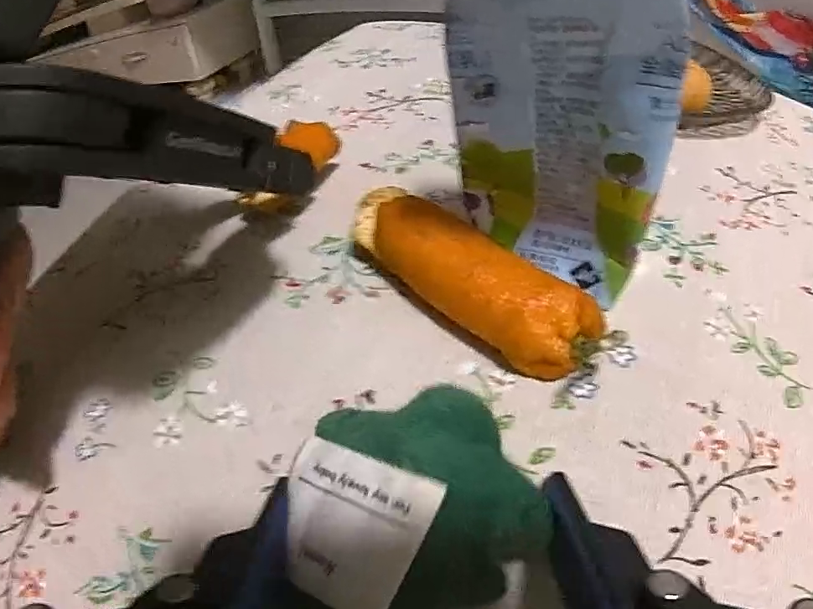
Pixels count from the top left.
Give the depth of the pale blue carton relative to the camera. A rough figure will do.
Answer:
10 cm.
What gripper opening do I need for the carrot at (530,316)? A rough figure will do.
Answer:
3 cm.
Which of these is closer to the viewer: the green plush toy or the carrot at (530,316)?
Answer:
The green plush toy.
